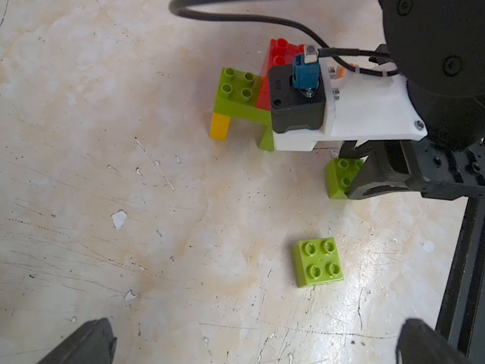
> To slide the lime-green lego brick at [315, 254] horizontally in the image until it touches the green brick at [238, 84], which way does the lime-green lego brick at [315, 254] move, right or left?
left
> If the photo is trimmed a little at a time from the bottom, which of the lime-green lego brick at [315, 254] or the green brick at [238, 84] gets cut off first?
the lime-green lego brick
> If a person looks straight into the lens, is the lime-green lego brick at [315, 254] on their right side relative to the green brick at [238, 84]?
no
